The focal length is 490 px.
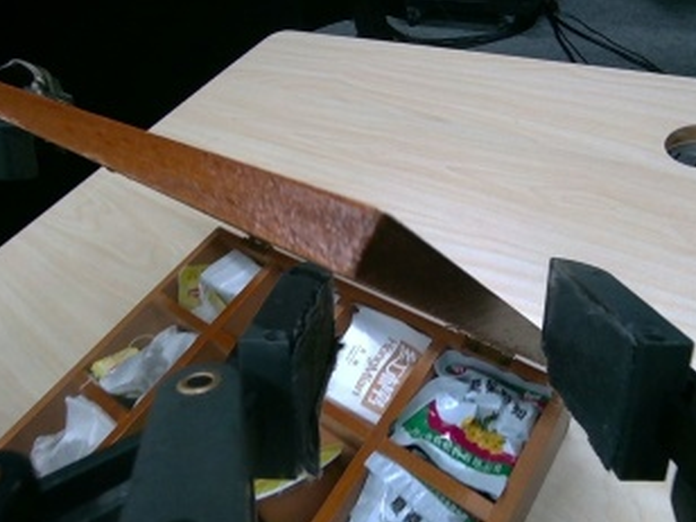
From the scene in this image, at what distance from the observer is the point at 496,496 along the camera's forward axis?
195 mm

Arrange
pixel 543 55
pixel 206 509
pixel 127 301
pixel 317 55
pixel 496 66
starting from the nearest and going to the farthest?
pixel 206 509, pixel 127 301, pixel 496 66, pixel 317 55, pixel 543 55

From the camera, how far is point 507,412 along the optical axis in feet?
0.723

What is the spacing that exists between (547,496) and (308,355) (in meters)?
0.212

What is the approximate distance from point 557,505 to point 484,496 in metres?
0.058

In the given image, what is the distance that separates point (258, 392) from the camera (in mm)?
73

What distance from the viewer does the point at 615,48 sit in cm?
138.3

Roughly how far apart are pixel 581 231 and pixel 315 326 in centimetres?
29.3

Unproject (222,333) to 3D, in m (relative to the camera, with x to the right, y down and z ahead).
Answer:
(-0.072, 0.042, 0.296)

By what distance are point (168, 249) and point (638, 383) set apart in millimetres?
428

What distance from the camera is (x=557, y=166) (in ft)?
1.203

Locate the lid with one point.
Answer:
(199, 179)

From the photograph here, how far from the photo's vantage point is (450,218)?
0.367 meters

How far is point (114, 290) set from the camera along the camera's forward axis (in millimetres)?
434

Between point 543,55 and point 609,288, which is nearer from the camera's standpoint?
point 609,288

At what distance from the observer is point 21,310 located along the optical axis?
455 mm

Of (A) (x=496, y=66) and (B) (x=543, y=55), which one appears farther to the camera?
(B) (x=543, y=55)

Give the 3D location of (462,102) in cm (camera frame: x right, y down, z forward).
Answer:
(10.8, -14.9, 45.4)
